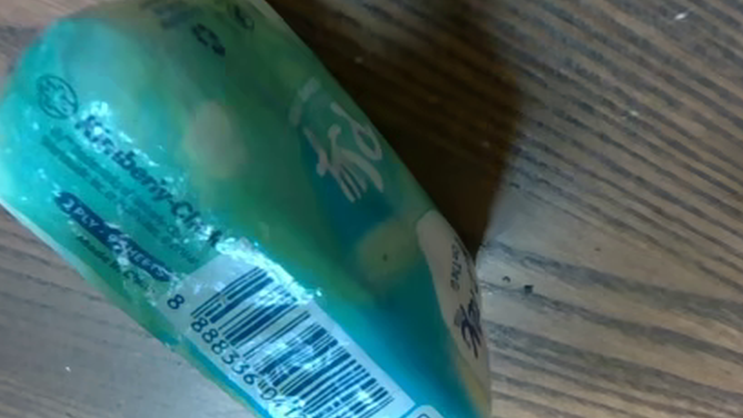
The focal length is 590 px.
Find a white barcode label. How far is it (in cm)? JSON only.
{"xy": [240, 311], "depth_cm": 7.1}
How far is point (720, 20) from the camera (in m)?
0.093
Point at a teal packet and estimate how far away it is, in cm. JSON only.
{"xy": [168, 140], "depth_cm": 6.1}
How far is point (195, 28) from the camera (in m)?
0.068
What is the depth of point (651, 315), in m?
0.131
